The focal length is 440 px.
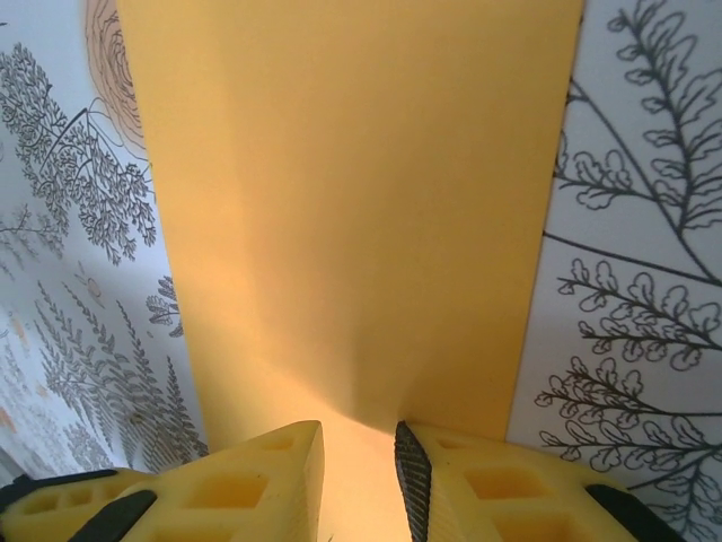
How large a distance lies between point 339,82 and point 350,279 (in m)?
0.035

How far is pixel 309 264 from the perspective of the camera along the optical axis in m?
0.090

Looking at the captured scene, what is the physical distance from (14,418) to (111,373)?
0.817 feet

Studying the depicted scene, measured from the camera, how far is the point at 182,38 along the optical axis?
0.288ft

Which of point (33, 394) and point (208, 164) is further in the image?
point (33, 394)

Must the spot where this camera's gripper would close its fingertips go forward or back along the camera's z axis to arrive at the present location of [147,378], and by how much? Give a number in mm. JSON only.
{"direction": "forward", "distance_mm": 67}

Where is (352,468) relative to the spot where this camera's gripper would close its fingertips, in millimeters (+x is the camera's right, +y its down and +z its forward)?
(-4, 12, 13)

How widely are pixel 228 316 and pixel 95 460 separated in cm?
19.9

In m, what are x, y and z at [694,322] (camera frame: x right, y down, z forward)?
(0.041, 0.006, 0.054)

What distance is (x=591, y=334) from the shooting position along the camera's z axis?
0.204ft

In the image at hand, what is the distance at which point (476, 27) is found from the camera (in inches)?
2.22

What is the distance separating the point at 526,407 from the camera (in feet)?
0.238

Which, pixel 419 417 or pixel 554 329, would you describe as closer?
pixel 554 329

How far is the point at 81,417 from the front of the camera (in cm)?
23.0

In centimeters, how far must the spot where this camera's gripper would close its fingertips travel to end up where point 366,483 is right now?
2.0

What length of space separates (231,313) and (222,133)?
4.5 centimetres

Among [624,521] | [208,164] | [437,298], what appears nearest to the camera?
[624,521]

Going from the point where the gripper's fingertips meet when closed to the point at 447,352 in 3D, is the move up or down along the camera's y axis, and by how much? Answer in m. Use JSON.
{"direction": "up", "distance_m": 0.021}

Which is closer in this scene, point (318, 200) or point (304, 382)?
point (318, 200)

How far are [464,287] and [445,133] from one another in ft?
0.079

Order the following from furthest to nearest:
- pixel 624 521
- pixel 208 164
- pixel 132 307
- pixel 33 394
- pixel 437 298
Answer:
pixel 33 394 > pixel 132 307 > pixel 208 164 > pixel 437 298 > pixel 624 521

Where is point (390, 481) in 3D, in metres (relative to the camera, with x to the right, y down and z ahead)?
(0.006, 0.048, 0.099)

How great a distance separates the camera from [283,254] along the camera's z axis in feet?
0.306

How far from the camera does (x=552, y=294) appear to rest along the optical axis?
0.208ft

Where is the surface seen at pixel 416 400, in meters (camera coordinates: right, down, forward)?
(0.010, 0.025, 0.086)

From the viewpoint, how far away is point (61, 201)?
0.148 m
